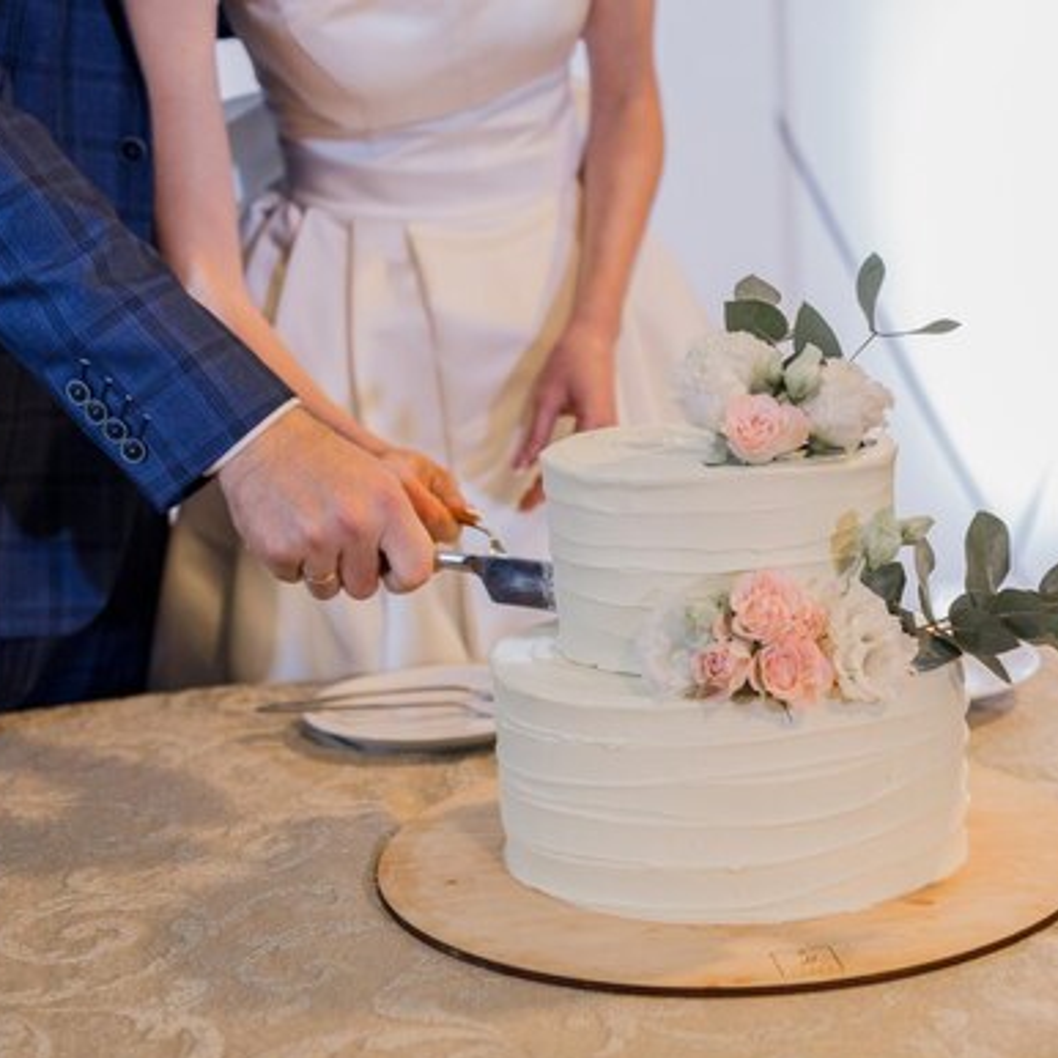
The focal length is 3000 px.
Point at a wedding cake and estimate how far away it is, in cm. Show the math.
Position in the image: (749, 645)
Edge pixels: (683, 919), (875, 256)
Size in pixels = √((875 - 683)² + (919 - 256)²) = 690 px
Physical size ≈ 34.8 cm
Distance = focal length · physical size / size in pixels = 3000 · 34.8 / 690 = 151.3 cm
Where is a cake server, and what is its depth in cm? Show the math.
Position in the image: (505, 576)
Edge pixels: (439, 555), (555, 596)
Size in pixels = √((555 - 439)² + (596 - 555)²) = 123 px
Physical size ≈ 7.2 cm
Distance = focal length · physical size / size in pixels = 3000 · 7.2 / 123 = 175.6 cm
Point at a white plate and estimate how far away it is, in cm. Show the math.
Position in the image: (409, 719)
Edge pixels: (302, 716), (491, 708)
Size in pixels = √((491 - 302)² + (716 - 708)²) = 189 px
Physical size ≈ 12.2 cm
Distance = focal length · physical size / size in pixels = 3000 · 12.2 / 189 = 193.7 cm
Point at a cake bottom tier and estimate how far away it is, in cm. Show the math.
Position in the image: (722, 793)
Edge pixels: (502, 777), (963, 809)
Size in pixels = √((963 - 502)² + (809 - 777)²) = 462 px
Physical size ≈ 23.2 cm
Distance = focal length · physical size / size in pixels = 3000 · 23.2 / 462 = 150.6 cm
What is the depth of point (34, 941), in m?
1.541
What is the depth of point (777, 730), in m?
1.484
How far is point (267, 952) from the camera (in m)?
1.504
